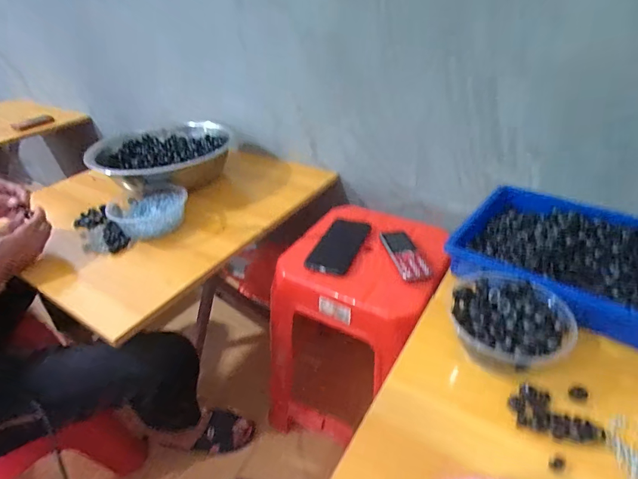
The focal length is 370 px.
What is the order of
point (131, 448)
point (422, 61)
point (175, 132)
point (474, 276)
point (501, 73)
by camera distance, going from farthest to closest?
point (175, 132), point (131, 448), point (422, 61), point (501, 73), point (474, 276)

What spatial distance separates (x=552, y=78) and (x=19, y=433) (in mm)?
1066

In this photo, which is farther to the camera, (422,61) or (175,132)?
(175,132)

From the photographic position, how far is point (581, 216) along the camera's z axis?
1.966 ft

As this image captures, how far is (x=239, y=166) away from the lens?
3.084ft

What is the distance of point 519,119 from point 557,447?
0.511m

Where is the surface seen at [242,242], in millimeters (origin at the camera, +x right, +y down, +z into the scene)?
(-142, 6, 696)

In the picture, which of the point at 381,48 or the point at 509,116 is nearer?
the point at 509,116

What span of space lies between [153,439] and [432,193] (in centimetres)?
83.3

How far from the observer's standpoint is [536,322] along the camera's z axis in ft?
1.359

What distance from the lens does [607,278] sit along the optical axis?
0.515m

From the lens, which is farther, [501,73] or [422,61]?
[422,61]

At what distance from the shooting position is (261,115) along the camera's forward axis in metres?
0.970

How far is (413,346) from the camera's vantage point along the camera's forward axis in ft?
1.536

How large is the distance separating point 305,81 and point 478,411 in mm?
744

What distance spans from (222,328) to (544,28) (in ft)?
3.586

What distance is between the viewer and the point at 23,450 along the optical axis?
0.663 meters

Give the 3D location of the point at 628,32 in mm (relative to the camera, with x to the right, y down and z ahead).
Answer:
(436, -291, 525)

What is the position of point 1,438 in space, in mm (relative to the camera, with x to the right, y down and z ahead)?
(-525, 328, 618)

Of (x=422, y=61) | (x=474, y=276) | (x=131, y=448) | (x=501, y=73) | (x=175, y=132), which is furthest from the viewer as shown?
(x=175, y=132)

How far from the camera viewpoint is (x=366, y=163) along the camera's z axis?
856 millimetres

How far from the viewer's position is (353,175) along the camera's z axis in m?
0.888

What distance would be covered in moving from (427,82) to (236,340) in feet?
3.039
